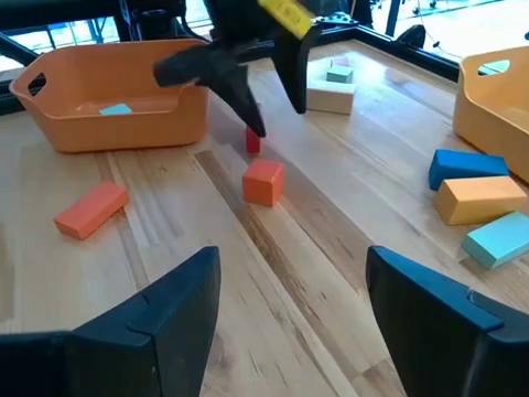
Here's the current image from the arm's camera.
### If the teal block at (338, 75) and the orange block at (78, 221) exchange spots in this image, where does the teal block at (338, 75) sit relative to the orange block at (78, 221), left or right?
left

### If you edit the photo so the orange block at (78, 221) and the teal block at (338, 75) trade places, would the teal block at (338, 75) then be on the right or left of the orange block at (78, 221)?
left

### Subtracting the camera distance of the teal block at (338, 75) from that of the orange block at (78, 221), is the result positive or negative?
negative

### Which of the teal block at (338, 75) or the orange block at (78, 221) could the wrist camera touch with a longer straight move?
the teal block

